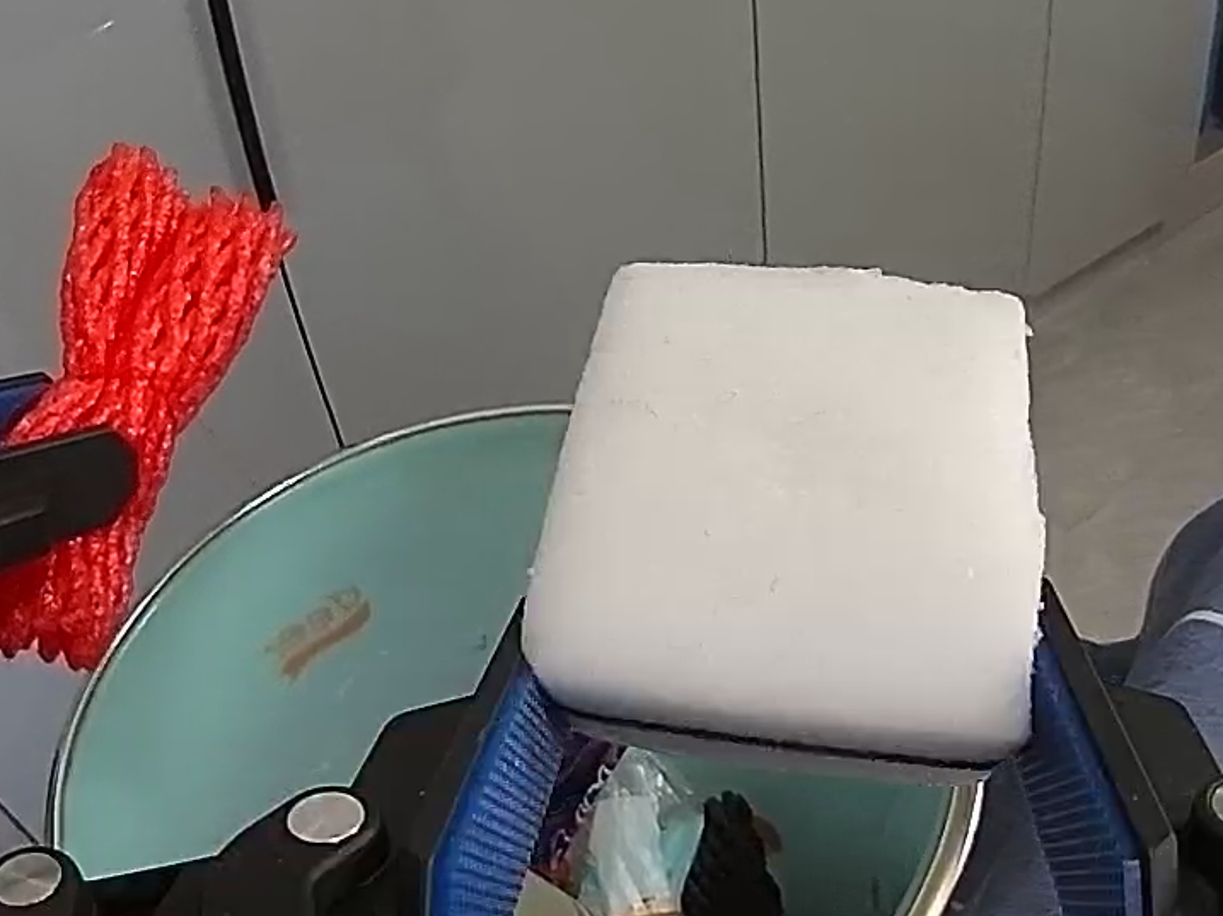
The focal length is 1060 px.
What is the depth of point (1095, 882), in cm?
7.5
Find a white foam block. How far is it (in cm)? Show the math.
Pixel: (790, 543)
Endpoints: (557, 477), (1042, 541)
Apparent size = √((1042 - 557)² + (541 - 477)²) = 489 px
Actual size ≈ 5.3 cm
Depth = focal length · actual size / apparent size = 1060 · 5.3 / 489 = 11.5 cm
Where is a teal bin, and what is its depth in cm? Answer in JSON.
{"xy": [355, 597], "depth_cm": 30.6}
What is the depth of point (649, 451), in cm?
11.6
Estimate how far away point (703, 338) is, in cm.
12.5
